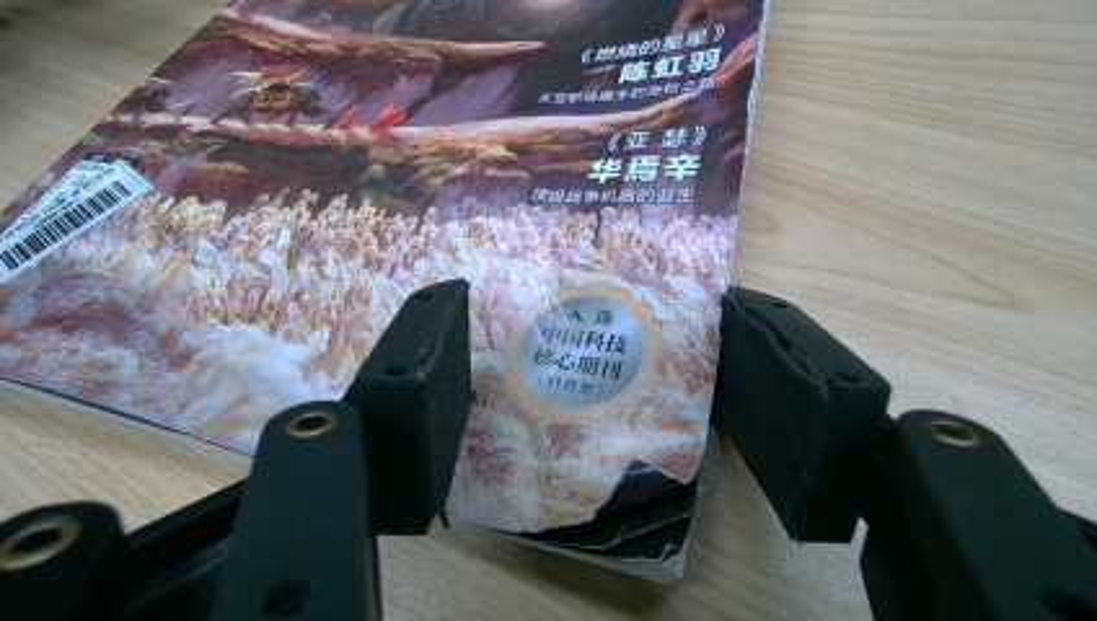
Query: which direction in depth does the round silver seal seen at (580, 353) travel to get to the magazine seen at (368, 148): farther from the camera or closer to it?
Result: Farther.
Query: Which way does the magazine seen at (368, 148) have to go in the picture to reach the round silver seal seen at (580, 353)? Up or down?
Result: Down.
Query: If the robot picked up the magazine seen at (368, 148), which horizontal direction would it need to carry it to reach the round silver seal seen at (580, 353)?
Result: Right.
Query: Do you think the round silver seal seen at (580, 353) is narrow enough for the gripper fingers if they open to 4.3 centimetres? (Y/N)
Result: Y.
